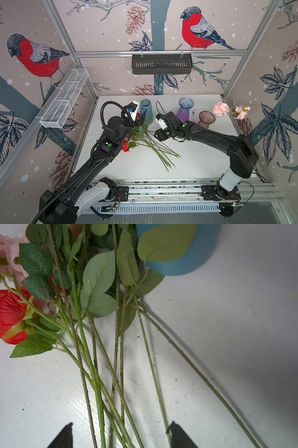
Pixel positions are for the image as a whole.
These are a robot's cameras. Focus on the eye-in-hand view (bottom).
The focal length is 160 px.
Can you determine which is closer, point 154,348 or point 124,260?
point 124,260

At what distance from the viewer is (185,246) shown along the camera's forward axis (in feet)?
0.53

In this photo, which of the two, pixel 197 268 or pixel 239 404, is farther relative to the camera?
pixel 197 268

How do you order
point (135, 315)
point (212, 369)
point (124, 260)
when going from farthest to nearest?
point (135, 315) → point (212, 369) → point (124, 260)

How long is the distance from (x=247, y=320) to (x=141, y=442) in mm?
186

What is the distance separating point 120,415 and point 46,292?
180 mm

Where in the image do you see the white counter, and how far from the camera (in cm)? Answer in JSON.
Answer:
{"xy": [264, 350], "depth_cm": 20.7}

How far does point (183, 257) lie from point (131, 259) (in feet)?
0.20

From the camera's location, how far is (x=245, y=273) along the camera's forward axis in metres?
0.23

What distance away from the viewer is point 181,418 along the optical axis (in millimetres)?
201

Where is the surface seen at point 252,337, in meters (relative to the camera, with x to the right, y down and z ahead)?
(0.119, 0.001, 0.211)

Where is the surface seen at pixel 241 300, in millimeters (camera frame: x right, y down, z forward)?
(111, -40, 219)

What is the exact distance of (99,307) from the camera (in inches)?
7.98

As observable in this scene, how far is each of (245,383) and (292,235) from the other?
0.581 ft

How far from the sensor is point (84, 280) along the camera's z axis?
18.2 cm

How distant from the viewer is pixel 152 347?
0.22m

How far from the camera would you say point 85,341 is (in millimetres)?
194

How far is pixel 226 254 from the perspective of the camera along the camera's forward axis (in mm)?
231
